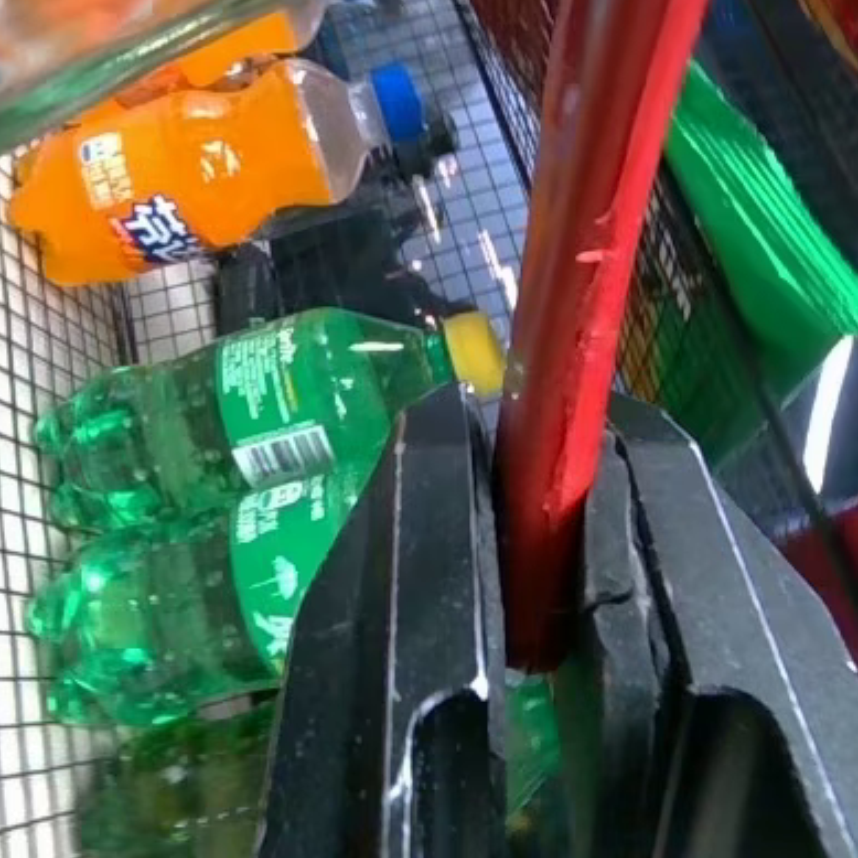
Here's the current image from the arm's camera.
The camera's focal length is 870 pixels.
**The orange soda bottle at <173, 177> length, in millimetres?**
157 mm

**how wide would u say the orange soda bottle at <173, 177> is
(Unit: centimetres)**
5.6 cm

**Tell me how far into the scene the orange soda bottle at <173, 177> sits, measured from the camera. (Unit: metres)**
0.310 m

